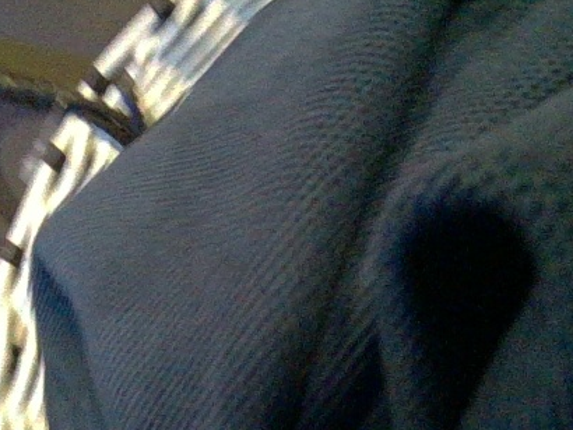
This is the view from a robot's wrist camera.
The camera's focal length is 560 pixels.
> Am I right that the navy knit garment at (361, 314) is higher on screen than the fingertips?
Yes.
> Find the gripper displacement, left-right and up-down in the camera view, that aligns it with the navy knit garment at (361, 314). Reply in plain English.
Jog 0.6 centimeters right and 3.3 centimeters up.
